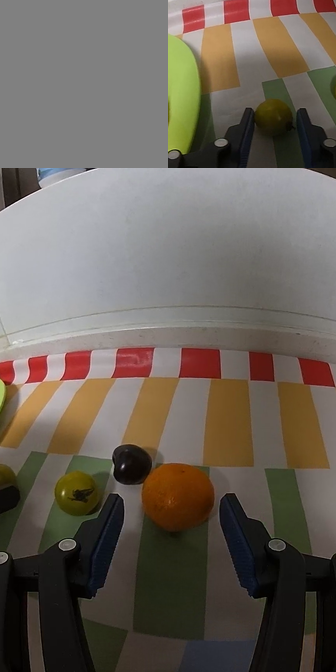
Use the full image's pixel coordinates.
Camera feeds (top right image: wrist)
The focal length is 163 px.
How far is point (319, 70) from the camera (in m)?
0.166
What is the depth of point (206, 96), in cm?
13.9
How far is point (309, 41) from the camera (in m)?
0.195
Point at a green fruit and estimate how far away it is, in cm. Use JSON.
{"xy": [273, 117], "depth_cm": 10.9}
